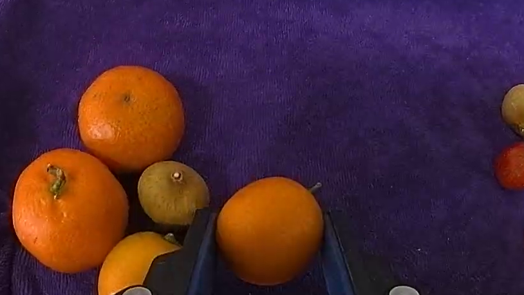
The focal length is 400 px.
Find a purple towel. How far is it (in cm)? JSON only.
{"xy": [308, 35], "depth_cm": 19.9}
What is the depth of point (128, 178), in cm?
13.8
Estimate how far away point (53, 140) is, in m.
0.150
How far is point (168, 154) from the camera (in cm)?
14.1
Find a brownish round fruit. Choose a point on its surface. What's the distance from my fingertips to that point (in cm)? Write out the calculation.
Where the fingertips would meet: pixel (268, 224), depth ≈ 13.1 cm
Brownish round fruit: pixel (173, 192), depth ≈ 12.6 cm
Forward = object depth - fingertip depth = 12.6 - 13.1 = -0.5 cm
Right of the fingertips ≈ -3.1 cm
Down from the fingertips ≈ -1.1 cm
Straight-line distance = √(forward² + right² + down²) = √((-0.5)² + (-3.1)² + (-1.1)²) = 3.3 cm
